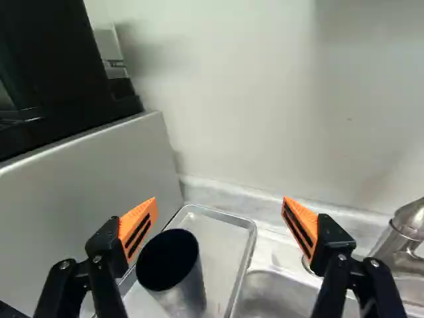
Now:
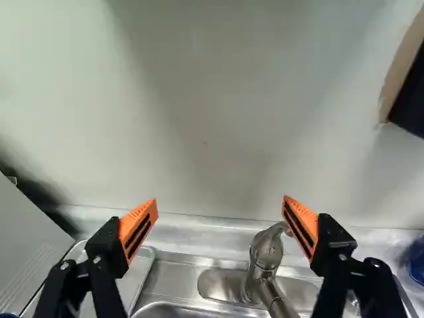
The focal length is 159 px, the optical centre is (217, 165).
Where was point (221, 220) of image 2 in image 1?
[329, 206]
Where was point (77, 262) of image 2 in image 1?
[185, 221]
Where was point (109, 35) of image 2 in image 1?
[304, 29]
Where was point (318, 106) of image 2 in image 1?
out of view
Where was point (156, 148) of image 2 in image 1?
[296, 124]
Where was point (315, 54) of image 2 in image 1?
out of view
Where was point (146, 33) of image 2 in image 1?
[337, 27]
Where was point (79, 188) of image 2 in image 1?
[201, 159]
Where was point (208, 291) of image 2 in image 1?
hidden
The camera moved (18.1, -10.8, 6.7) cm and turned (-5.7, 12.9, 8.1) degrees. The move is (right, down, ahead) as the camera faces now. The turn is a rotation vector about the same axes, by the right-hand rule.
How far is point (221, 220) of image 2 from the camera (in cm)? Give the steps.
In image 1: (329, 206)
Lens distortion: small
With the camera's turn undone = (329, 206) rotated by (5.7, -12.9, -8.1) degrees = (284, 174)
Disparity in x = 284 - 221 = 63 px
Pixels from centre = 284 - 217 = 67 px
Depth = (focal length * move right - pixels from centre * move ahead) / disparity = (159 * 18.1 - 67 * 6.7) / 63 = (2877.9 - 448.9) / 63 = 2429 / 63 = 38.6 cm
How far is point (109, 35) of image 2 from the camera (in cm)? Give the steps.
In image 1: (304, 29)
Lens distortion: small
With the camera's turn undone = (304, 29) rotated by (5.7, -12.9, -8.1) degrees = (247, 3)
Disparity in x = 247 - 109 = 138 px
Pixels from centre = 247 - 217 = 30 px
Depth = (focal length * move right - pixels from centre * move ahead) / disparity = (159 * 18.1 - 30 * 6.7) / 138 = (2877.9 - 201) / 138 = 2676.9 / 138 = 19.4 cm
